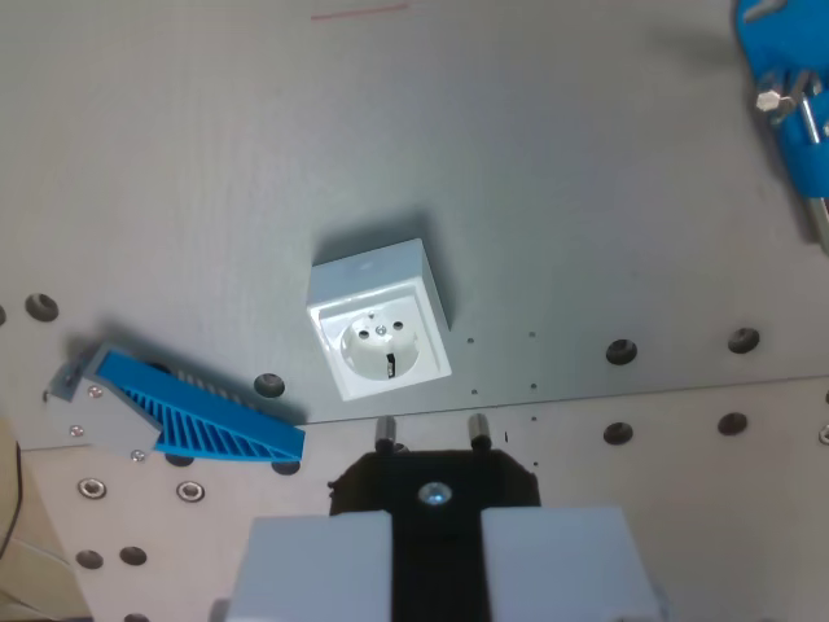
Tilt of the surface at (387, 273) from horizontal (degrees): 87
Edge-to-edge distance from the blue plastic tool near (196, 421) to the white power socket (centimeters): 6.0
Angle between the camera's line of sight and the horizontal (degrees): 60
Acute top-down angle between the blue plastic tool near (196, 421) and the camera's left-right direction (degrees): 29
